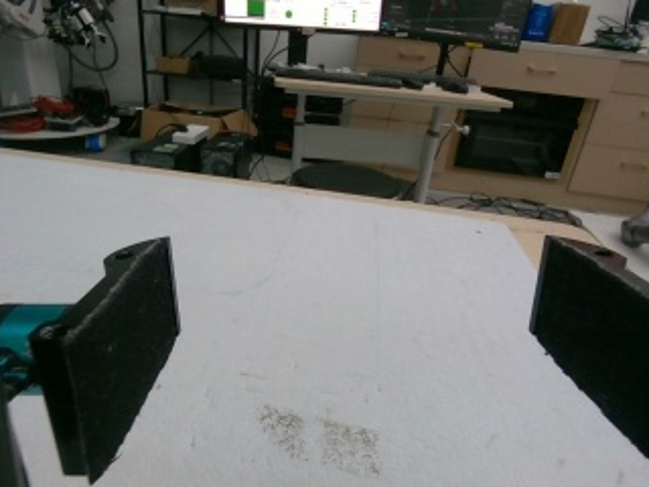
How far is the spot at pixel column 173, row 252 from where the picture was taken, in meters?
I'd say 0.311 m.
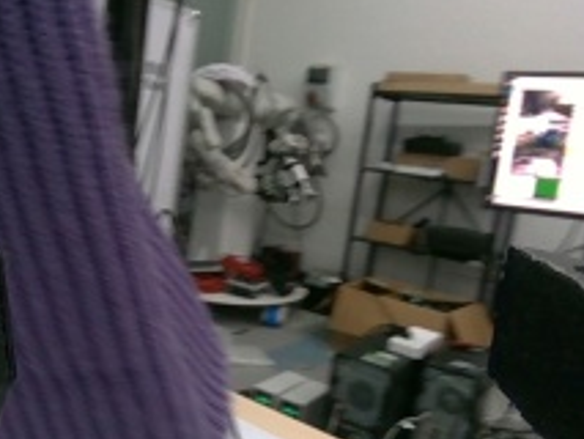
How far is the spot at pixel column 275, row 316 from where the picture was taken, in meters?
I'd say 3.001 m.
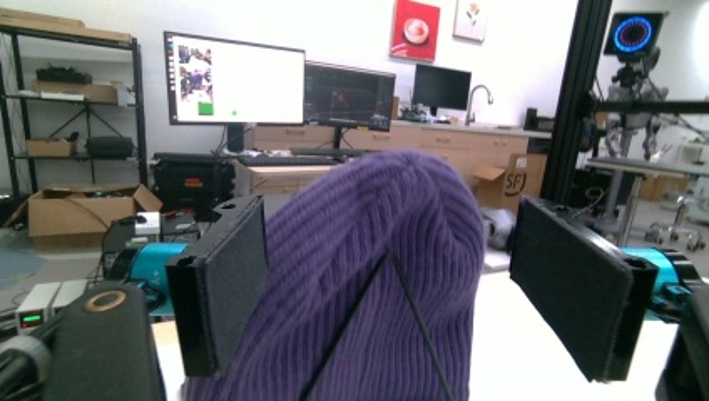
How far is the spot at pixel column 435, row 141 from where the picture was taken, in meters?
I'd say 3.125 m.
